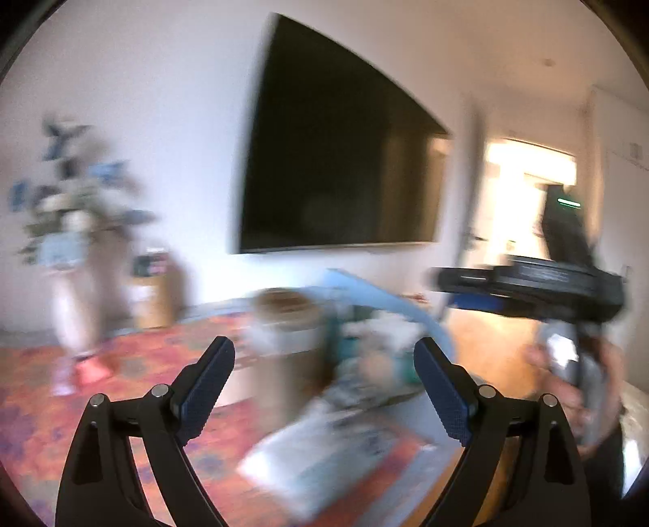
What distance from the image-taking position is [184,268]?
0.50 meters

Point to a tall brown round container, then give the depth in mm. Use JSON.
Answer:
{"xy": [284, 337], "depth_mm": 183}

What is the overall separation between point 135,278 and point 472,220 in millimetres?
1814

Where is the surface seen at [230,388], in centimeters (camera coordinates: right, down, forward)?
(-12.0, 15.4, 28.4)

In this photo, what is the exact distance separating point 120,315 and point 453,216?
166.6 centimetres

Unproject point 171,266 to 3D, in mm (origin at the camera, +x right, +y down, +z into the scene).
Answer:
(-328, -10, 473)

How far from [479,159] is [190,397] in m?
1.97

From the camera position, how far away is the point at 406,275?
3.964 ft

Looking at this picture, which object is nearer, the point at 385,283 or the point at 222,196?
the point at 222,196

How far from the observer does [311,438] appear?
0.707 ft

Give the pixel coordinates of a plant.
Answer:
(73, 264)

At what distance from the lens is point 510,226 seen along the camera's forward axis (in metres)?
2.91

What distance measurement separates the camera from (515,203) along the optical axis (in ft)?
9.15

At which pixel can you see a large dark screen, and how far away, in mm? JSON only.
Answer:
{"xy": [345, 162], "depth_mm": 579}

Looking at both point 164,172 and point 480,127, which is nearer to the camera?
point 164,172

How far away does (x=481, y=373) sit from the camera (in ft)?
5.38

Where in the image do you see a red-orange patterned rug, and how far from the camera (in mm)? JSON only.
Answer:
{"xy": [134, 365], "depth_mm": 308}

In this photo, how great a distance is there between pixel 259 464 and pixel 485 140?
2.09 m

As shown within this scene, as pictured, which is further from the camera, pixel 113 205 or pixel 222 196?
pixel 222 196

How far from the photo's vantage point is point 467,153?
1.28 metres

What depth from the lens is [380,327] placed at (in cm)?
39.5

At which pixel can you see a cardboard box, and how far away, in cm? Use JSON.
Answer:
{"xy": [154, 300], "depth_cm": 38.7}
